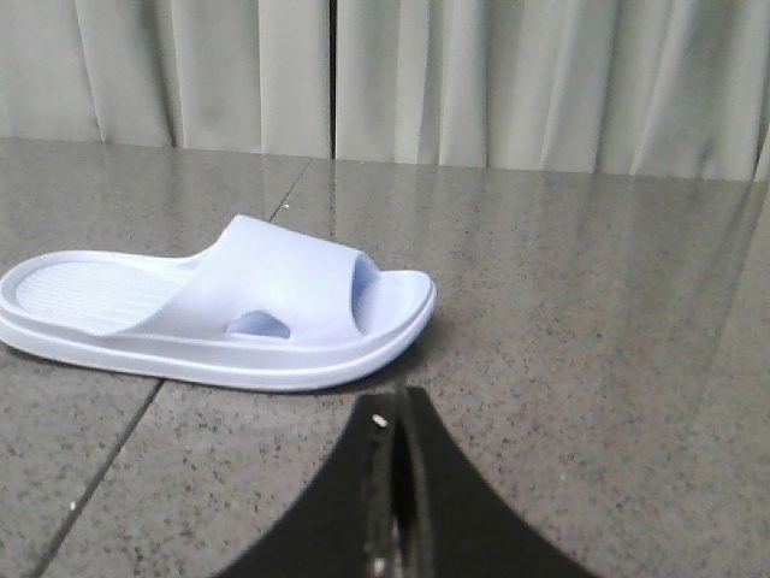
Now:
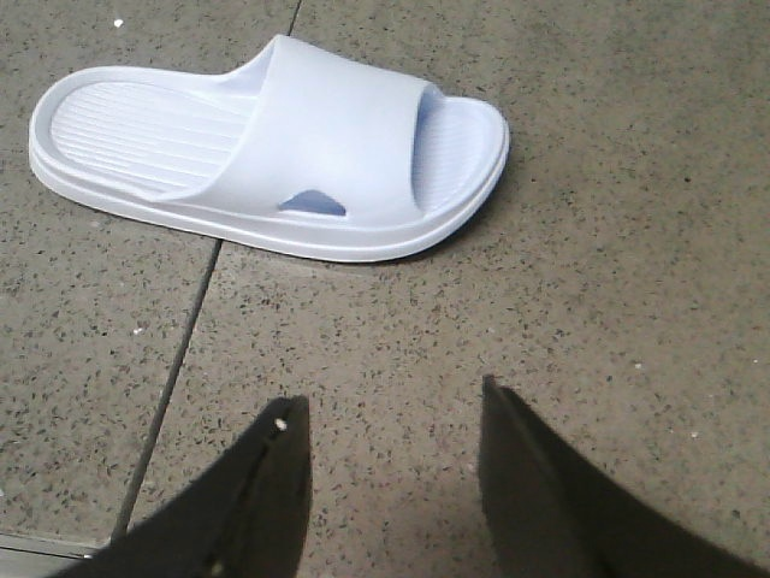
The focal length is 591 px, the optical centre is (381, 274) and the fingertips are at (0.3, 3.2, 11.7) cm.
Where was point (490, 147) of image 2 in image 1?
[419, 295]
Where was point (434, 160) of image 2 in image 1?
[372, 311]
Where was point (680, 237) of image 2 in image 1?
[603, 371]
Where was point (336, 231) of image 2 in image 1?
[279, 353]
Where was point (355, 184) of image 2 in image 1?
[299, 306]
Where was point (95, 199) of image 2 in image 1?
[43, 343]
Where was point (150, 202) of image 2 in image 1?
[97, 338]
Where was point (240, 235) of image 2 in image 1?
[182, 368]
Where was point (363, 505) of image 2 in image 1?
out of view
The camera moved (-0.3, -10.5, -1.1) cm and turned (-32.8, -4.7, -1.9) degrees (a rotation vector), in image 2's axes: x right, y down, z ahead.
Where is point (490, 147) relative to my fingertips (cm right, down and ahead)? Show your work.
In image 1: (419, 295)
Lens distortion: small
Corrected for the turn = (419, 295) rotated by (32.8, 4.7, 1.9) degrees = (485, -77)
Disparity in y = -77 - 147 = -224 px
Pixels from centre = -77 - 274 = -351 px
Depth = (focal length * move down - pixels from centre * move ahead) / disparity = (591 * (-10.5) - (-351) * (-1.1)) / (-224) = (-6205.5 - 386.1) / (-224) = -6591.6 / (-224) = 29.4 cm
Right of the camera = (x - centre x) * depth / focal length = (490 - 381) * 29.4 / 591 = 5.4 cm
Down from the camera = (y - centre y) * depth / focal length = (147 - 274) * 29.4 / 591 = -6.3 cm
From the fingertips = (right, down, depth) - fingertips = (5.4, -6.3, 29.4) - (0.3, 3.2, 11.7) = (5.1, -9.5, 17.7) cm
Between the fingers? no
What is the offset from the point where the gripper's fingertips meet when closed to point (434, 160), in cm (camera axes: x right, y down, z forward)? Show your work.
In image 1: (372, 311)
Lens distortion: small
Corrected for the turn = (372, 311) rotated by (32.8, 4.7, 1.9) degrees = (429, -57)
Disparity in y = -57 - 160 = -217 px
Pixels from centre = -57 - 274 = -331 px
Depth = (focal length * move down - pixels from centre * move ahead) / disparity = (591 * (-10.5) - (-331) * (-1.1)) / (-217) = (-6205.5 - 364.1) / (-217) = -6569.6 / (-217) = 30.3 cm
Right of the camera = (x - centre x) * depth / focal length = (434 - 381) * 30.3 / 591 = 2.7 cm
Down from the camera = (y - centre y) * depth / focal length = (160 - 274) * 30.3 / 591 = -5.8 cm
From the fingertips = (right, down, depth) - fingertips = (2.7, -5.8, 30.3) - (0.3, 3.2, 11.7) = (2.4, -9.0, 18.6) cm
Between the fingers? no
